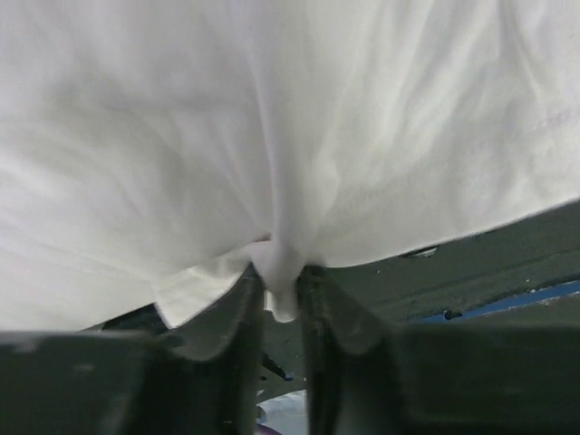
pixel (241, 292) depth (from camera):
10 centimeters
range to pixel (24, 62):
10 centimeters
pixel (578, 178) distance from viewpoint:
11 centimeters
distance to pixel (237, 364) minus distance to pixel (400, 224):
-7 centimeters
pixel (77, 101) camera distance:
11 centimeters
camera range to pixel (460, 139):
10 centimeters
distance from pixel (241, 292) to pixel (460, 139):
7 centimeters
